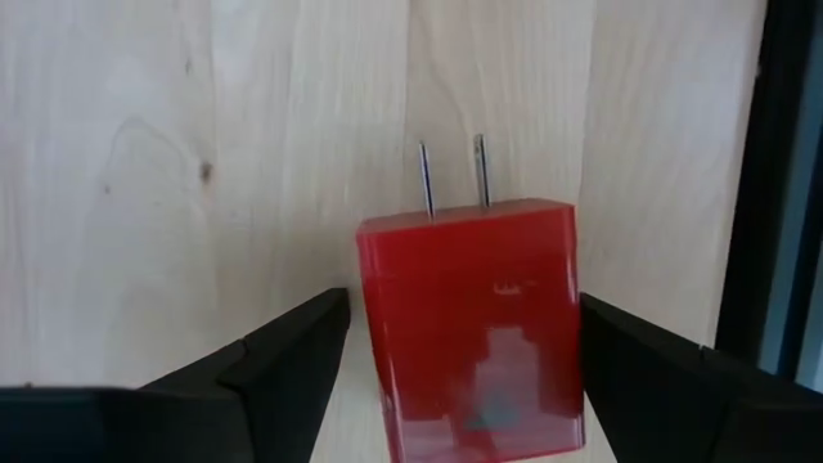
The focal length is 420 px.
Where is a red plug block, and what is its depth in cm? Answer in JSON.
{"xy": [468, 328], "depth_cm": 8.4}
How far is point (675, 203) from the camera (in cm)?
11.1
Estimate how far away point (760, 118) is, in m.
0.110
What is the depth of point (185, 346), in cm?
10.7
